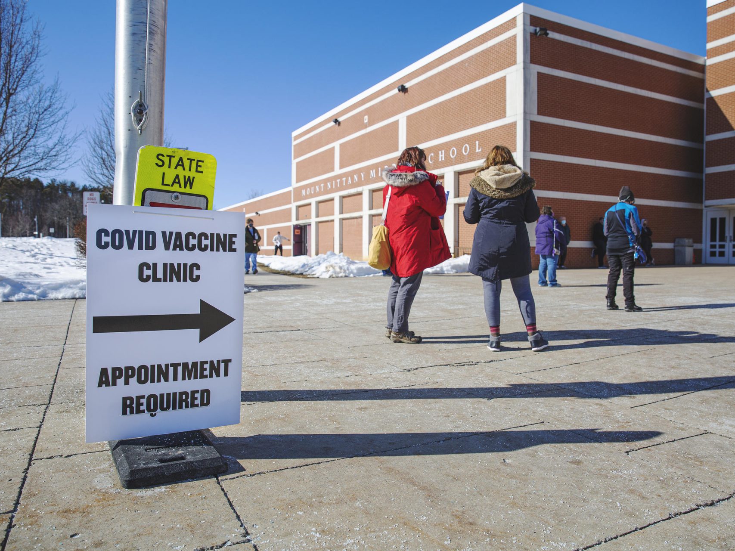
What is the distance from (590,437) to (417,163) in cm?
339

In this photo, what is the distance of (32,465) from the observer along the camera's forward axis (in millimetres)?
2406

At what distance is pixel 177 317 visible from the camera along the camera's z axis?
8.26 ft

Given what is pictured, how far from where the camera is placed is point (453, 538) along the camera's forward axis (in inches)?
71.4

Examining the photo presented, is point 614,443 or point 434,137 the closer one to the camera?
point 614,443

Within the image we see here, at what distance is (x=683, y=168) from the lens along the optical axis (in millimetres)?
23853

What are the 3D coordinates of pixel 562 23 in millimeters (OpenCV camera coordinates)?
(7599, -9778, 20511)

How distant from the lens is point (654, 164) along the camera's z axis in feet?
75.1

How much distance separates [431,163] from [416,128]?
254cm

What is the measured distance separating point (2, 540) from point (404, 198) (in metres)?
4.23

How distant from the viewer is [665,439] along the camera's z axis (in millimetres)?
2706

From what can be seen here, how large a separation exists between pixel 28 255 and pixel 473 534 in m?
26.3

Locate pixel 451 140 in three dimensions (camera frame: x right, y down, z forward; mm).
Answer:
(3705, -5946, 23388)

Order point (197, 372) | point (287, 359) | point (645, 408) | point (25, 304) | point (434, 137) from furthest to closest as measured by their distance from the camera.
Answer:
point (434, 137)
point (25, 304)
point (287, 359)
point (645, 408)
point (197, 372)

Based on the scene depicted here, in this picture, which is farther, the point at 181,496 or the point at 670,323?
the point at 670,323

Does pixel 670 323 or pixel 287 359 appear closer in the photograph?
pixel 287 359

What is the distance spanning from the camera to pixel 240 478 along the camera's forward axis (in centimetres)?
228

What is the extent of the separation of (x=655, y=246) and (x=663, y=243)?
64cm

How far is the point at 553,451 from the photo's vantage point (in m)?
2.56

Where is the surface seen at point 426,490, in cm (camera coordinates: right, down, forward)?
(24, 88, 216)

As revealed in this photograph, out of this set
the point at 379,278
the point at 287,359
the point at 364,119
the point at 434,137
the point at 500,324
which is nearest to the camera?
the point at 287,359

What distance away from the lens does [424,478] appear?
2287mm

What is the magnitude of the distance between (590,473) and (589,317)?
5.07 meters
